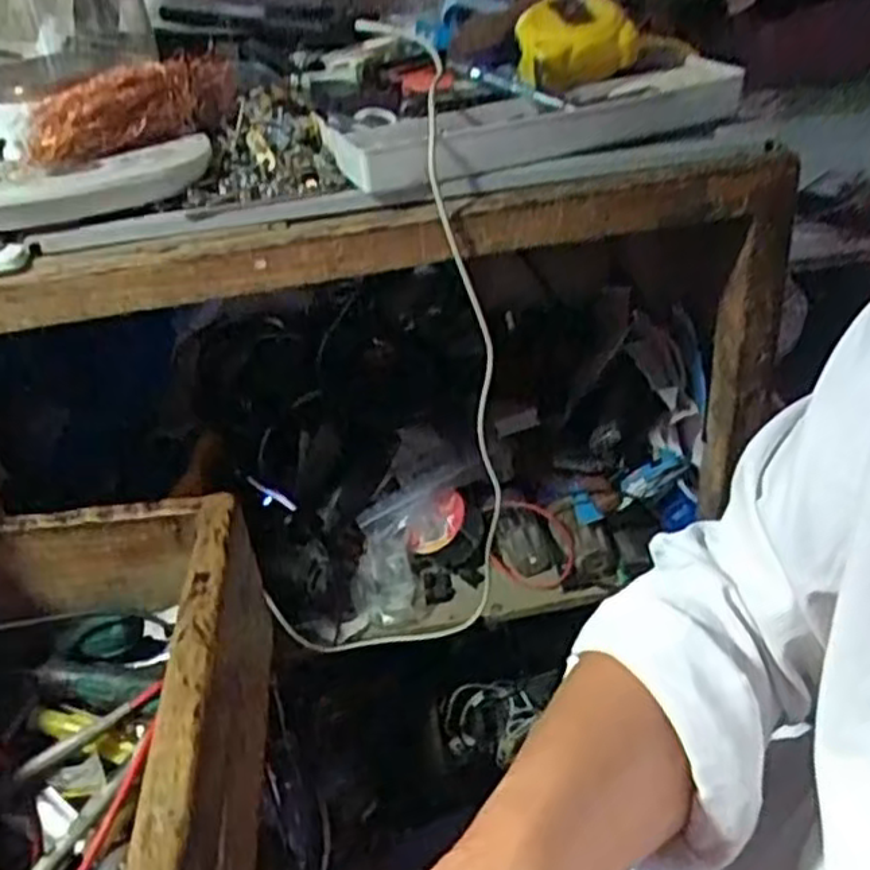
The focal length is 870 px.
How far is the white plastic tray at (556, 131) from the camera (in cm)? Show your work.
Endpoints: (335, 161), (743, 87)
True size ≈ 26.6 cm
Size in the image = √((743 - 335)² + (161 - 87)²) = 415 px
Depth = focal length × true size / size in the image = 870 × 26.6 / 415 = 55.8 cm
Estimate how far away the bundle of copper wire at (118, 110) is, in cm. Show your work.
Endpoints: (25, 134), (236, 78)
True size ≈ 14.0 cm
Size in the image = √((236 - 25)² + (134 - 78)²) = 218 px
Depth = focal length × true size / size in the image = 870 × 14.0 / 218 = 55.9 cm
